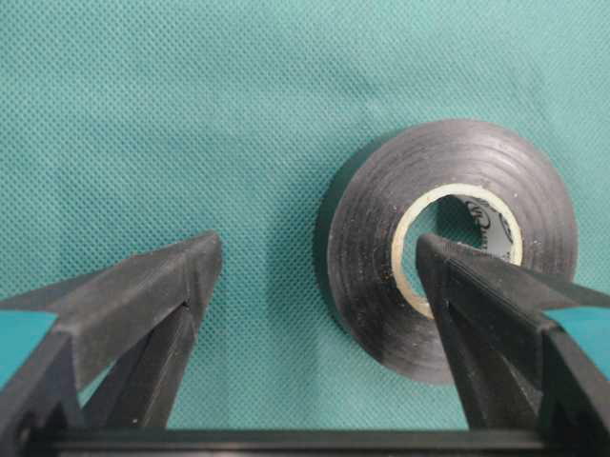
Measured from the camera, pixel (200,132) is 16.2 centimeters away.
Pixel (111,118) has a depth from the camera of 15.7 centimeters.
Seen from the camera, pixel (28,29) lies at a depth of 15.2 centimeters.
